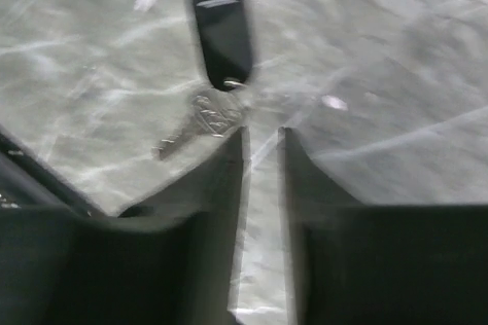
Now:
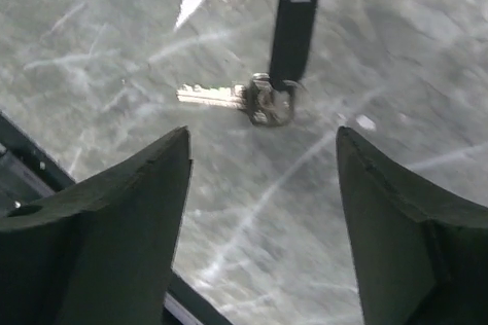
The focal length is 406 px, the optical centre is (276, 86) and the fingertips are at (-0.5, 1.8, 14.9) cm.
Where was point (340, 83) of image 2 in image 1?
[307, 63]
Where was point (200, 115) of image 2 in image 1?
[171, 100]
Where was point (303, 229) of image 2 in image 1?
[278, 209]
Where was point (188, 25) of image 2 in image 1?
[150, 8]
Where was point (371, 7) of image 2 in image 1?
out of view
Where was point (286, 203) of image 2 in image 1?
[261, 183]
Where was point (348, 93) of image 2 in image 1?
[316, 72]
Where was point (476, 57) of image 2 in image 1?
[441, 33]
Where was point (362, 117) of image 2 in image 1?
[330, 97]
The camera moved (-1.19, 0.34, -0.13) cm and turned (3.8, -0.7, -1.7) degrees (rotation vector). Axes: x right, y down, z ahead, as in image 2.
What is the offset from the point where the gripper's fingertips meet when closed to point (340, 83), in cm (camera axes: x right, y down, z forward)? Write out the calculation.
In image 1: (307, 63)
Lens distortion: small
Without the rotation = (307, 63) rotated by (-3.8, 0.7, 1.7) degrees = (312, 91)
Parallax in x = 312 - 340 = -28 px
Pixels from centre = 312 - 276 = 36 px
Depth = (focal length · move right - pixels from centre · move ahead) / parallax = (406 · (-1.19) - 36 · (-0.13)) / (-28) = (-483.14 - (-4.68)) / (-28) = -478.46 / (-28) = 17.1 cm
Right of the camera = (x - centre x) · depth / focal length = (340 - 276) · 17.1 / 406 = 2.7 cm
Down from the camera = (y - centre y) · depth / focal length = (83 - 86) · 17.1 / 406 = -0.1 cm
From the fingertips = (right, down, depth) - fingertips = (2.7, -0.1, 17.1) - (-0.5, 1.8, 14.9) = (3.2, -1.9, 2.2) cm
Between the fingers? no
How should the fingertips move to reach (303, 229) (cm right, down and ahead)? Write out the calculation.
In image 1: (278, 209)
Lens distortion: small
Without the rotation = (278, 209) rotated by (-3.8, 0.7, 1.7) degrees = (279, 239)
Parallax in x = 279 - 303 = -24 px
Pixels from centre = 279 - 276 = 3 px
Depth = (focal length · move right - pixels from centre · move ahead) / parallax = (406 · (-1.19) - 3 · (-0.13)) / (-24) = (-483.14 - (-0.39)) / (-24) = -482.75 / (-24) = 20.1 cm
Right of the camera = (x - centre x) · depth / focal length = (303 - 276) · 20.1 / 406 = 1.3 cm
Down from the camera = (y - centre y) · depth / focal length = (229 - 86) · 20.1 / 406 = 7.1 cm
From the fingertips = (right, down, depth) - fingertips = (1.3, 7.1, 20.1) - (-0.5, 1.8, 14.9) = (1.8, 5.3, 5.2) cm
Between the fingers? no
